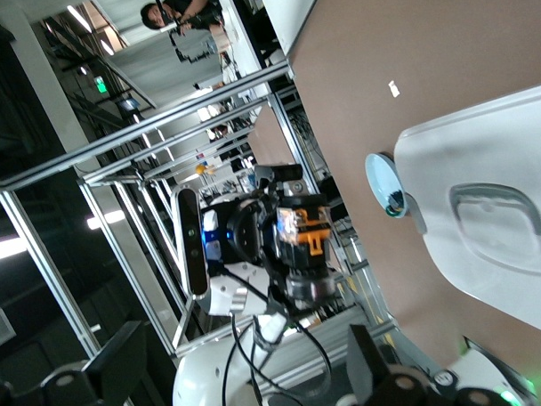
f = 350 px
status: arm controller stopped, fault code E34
<question>300 cm — is the spot at pixel (89, 146) closer than that to the camera? (yes/no)</question>
<answer>yes</answer>
<question>How far back from the lens is the point near (302, 240), in cm?</question>
<answer>about 28.0 cm</answer>
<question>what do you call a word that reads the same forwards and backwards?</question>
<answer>a palindrome</answer>
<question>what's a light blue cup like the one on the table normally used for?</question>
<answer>holding drinks</answer>
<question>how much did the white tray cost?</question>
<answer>can't tell from the photo</answer>
<question>Which sits in front relative to the camera, the spot at pixel (359, 9) or the spot at pixel (283, 63)?</question>
<answer>the spot at pixel (359, 9)</answer>
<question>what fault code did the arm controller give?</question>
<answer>the arm controller gave fault code E34.</answer>
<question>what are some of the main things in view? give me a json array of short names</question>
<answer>["robot arm", "metal frame", "table", "white tray", "light blue cup", "person", "ceiling lights"]</answer>
